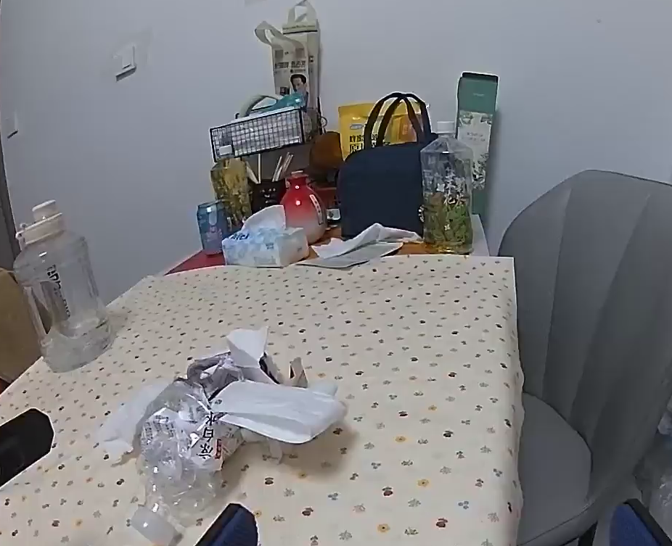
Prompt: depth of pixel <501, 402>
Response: 35.2 cm

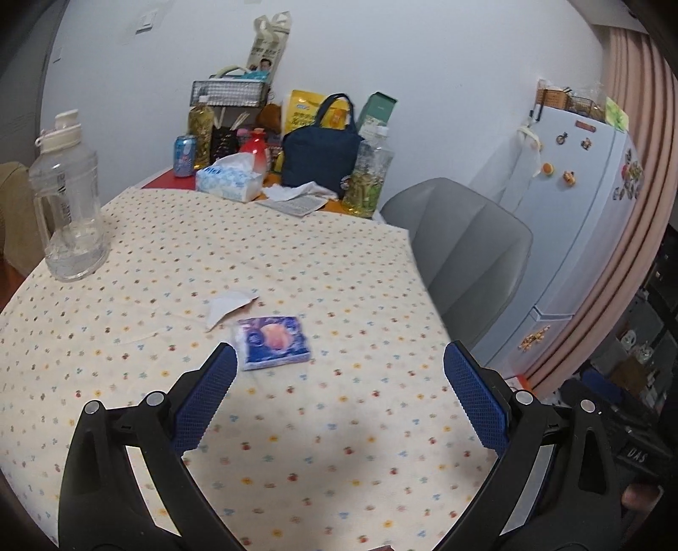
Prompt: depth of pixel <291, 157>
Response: 62.8 cm

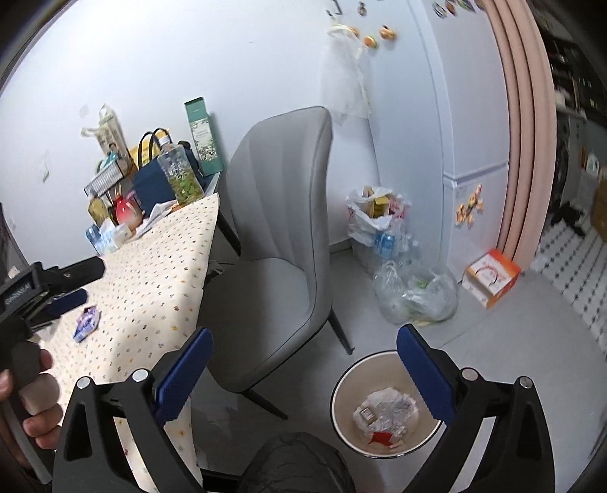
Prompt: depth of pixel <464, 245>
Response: 82.5 cm

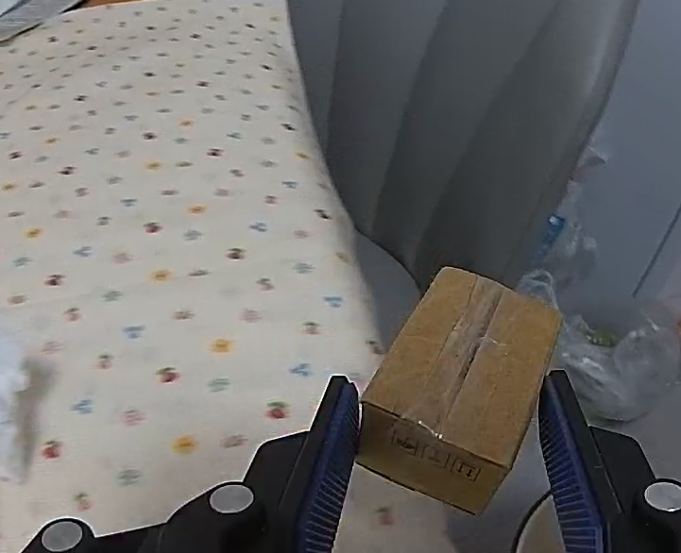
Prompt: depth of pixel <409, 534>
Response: 18.4 cm

